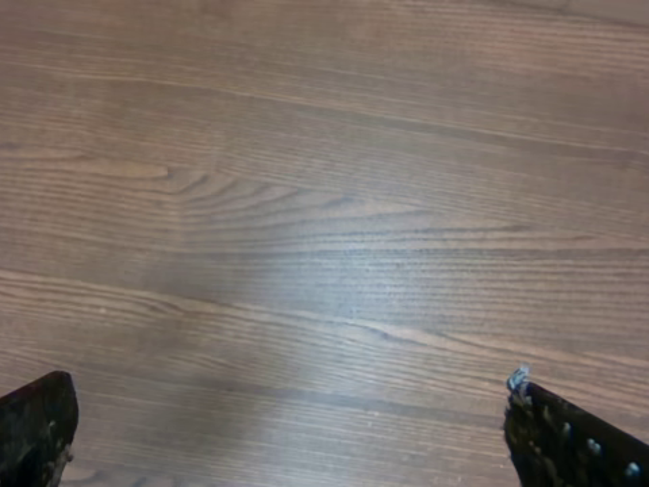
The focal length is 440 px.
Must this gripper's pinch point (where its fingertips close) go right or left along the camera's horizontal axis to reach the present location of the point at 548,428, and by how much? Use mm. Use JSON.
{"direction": "right", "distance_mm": 48}

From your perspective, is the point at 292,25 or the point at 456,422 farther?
the point at 292,25

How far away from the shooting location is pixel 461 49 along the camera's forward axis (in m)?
0.492

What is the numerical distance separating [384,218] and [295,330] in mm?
143

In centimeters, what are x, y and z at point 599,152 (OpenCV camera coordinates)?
(29.8, -9.9, 49.2)

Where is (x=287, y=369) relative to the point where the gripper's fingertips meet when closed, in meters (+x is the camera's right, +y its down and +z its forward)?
(-0.029, 0.085, 0.317)

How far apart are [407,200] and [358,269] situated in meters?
0.088

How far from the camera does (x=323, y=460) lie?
0.404 metres

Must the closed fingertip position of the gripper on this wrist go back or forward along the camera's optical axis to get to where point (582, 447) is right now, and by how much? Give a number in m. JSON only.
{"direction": "back", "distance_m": 0.021}

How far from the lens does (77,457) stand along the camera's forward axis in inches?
14.84

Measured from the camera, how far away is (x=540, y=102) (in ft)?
1.618

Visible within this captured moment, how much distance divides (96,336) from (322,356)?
21.2 cm

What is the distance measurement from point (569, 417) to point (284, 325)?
35.3 cm

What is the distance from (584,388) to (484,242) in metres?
0.173

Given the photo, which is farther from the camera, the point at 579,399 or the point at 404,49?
the point at 404,49

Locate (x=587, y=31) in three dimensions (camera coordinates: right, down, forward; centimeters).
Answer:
(30.0, -24.2, 51.6)

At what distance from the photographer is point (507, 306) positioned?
45.0cm

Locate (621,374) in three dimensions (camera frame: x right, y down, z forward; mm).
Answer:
(297, 131, 454)

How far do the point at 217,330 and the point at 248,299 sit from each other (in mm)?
41

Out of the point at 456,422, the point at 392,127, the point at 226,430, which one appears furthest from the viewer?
the point at 392,127

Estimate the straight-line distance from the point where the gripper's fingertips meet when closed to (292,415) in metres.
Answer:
0.337

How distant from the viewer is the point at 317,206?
0.442m

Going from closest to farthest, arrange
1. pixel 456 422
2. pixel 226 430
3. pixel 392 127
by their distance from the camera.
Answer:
pixel 226 430, pixel 456 422, pixel 392 127

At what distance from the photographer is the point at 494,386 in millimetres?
435

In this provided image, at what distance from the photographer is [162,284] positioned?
410 millimetres

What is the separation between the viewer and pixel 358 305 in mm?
431
